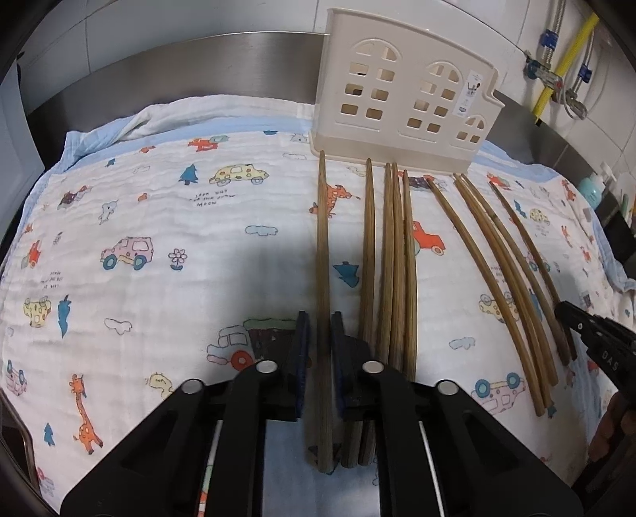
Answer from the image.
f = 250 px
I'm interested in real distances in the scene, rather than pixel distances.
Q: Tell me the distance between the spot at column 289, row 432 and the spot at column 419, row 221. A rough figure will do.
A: Approximately 174 mm
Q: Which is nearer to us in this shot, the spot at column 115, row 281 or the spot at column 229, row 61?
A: The spot at column 115, row 281
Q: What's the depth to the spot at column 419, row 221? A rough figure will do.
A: Approximately 187 mm
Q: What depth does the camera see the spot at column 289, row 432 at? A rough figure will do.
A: Approximately 94 mm
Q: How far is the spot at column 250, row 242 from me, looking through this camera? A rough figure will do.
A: Approximately 152 mm
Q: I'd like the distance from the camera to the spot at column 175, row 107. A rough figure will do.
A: Approximately 213 mm
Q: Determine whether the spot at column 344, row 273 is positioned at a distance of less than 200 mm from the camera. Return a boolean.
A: True
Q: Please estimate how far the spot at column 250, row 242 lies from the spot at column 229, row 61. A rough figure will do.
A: Approximately 233 mm
